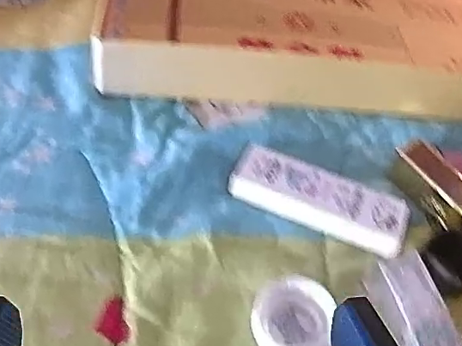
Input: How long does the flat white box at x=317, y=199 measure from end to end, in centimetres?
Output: 7.8 cm
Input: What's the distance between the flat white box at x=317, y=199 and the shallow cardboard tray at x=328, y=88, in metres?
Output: 0.069 m
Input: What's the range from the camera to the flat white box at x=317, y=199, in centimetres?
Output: 21.7 cm
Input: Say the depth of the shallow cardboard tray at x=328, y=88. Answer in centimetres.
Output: 25.7 cm
